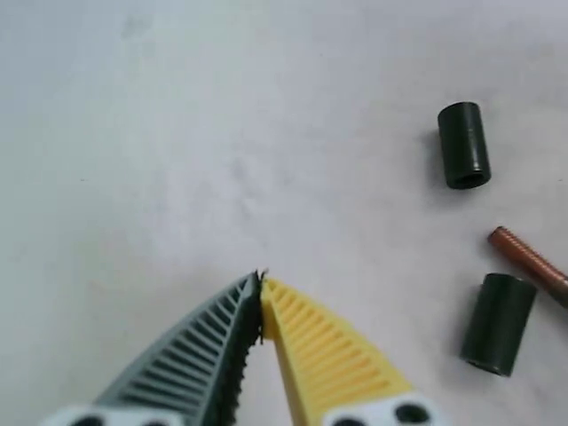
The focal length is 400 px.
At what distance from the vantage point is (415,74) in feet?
0.675

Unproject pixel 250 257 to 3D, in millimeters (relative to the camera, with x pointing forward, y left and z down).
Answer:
(182, 16, 19)

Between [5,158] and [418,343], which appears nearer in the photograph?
[418,343]

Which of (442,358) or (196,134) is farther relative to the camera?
(196,134)

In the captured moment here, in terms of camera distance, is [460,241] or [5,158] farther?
[5,158]

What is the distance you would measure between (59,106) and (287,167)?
15.3 cm

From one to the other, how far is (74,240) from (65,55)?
0.141 m

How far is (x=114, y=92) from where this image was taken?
0.792ft

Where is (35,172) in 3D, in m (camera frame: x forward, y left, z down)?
(0.226, 0.140, -0.024)

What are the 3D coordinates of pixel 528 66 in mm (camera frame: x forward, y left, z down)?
(196, -119, -73)

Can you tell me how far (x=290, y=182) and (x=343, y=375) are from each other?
11.7cm

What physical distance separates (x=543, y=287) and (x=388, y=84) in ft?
0.386

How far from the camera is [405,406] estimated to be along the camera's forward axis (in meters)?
0.078

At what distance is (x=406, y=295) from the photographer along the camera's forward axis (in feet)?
0.540

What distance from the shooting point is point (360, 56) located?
21.8 cm

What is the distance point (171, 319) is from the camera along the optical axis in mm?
177

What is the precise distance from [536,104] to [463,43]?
0.050m

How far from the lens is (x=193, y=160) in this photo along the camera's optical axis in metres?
0.209

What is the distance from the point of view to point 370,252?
0.570 feet

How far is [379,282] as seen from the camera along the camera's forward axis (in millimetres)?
168

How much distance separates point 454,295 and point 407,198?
4.6cm
